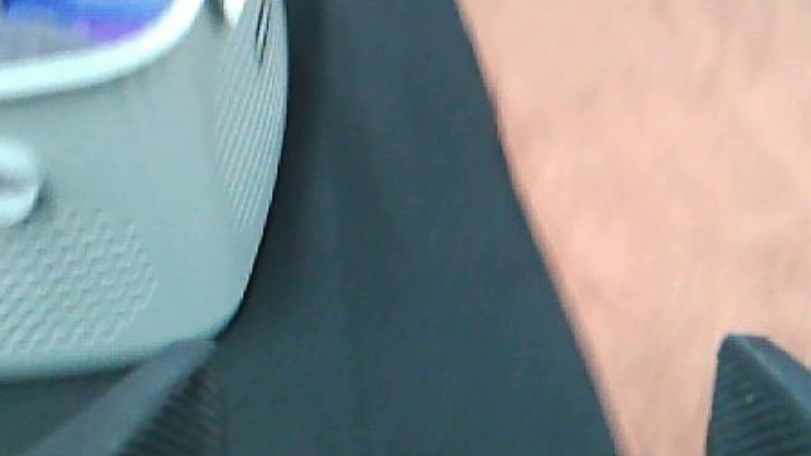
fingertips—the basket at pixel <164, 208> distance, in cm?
The gap is 28.9 cm.
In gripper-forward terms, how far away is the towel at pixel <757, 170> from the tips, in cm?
Estimated 39.2 cm.
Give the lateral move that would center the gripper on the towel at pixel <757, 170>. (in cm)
For the towel at pixel <757, 170>: 18.0 cm right.
